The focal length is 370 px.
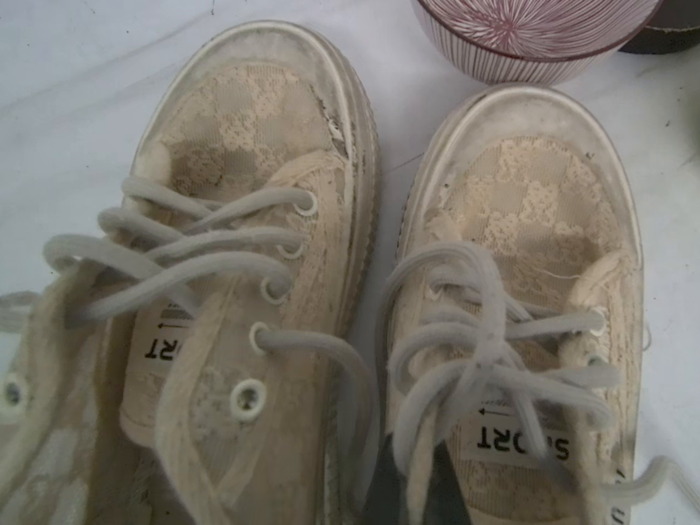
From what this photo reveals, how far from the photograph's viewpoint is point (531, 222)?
126 millimetres

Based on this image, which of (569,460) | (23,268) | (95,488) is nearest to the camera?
(569,460)

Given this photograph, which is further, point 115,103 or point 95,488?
point 115,103

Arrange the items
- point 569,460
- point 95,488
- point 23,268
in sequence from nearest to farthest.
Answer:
point 569,460, point 95,488, point 23,268

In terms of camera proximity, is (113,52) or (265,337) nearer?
(265,337)

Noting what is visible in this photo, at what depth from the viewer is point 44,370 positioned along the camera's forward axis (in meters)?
0.10

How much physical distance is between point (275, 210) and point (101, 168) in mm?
126

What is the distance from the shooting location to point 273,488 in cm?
10.1

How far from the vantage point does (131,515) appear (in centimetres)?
13.8

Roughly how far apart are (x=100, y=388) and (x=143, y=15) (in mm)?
192

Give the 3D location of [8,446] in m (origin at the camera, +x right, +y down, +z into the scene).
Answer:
(-0.074, 0.037, 0.098)

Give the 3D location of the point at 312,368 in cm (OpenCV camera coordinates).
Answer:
(-1.0, 2.8, 11.3)

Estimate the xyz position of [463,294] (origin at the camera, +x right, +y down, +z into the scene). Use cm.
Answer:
(3.2, 0.8, 10.0)

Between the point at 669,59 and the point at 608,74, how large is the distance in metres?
0.04

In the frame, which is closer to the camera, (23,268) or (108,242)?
(108,242)

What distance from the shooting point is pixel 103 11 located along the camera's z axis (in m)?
0.22

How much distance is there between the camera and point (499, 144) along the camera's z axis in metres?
0.13

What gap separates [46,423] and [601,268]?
0.502 ft

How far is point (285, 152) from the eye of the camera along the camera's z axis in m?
0.14

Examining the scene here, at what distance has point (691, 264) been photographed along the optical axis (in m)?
0.16

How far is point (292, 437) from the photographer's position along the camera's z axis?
10.6 centimetres

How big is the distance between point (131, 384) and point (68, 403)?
2.3 centimetres

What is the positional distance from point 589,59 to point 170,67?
0.20m
